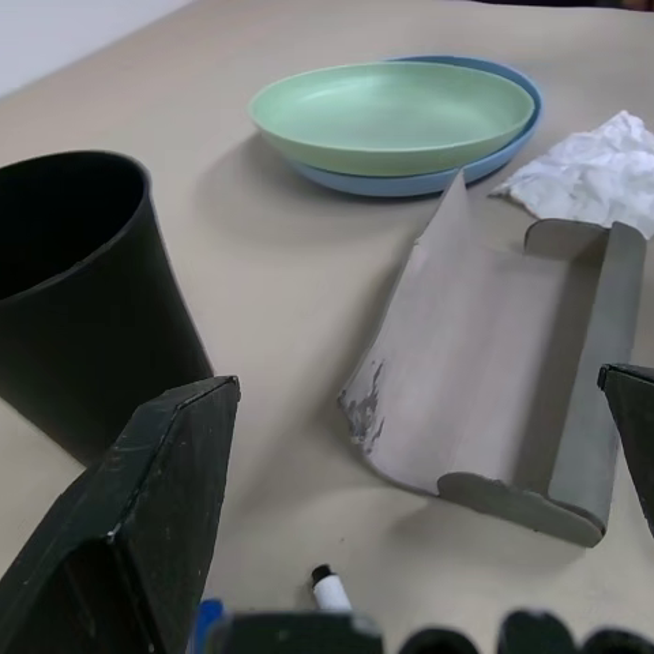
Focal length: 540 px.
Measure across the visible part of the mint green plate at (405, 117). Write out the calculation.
Physical span ≈ 18.1 cm
Edges: (259, 129), (533, 108)
Apparent span = √((533 - 259)² + (129 - 108)²) = 275 px
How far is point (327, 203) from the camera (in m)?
0.328
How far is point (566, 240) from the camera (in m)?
0.272
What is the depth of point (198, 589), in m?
0.077
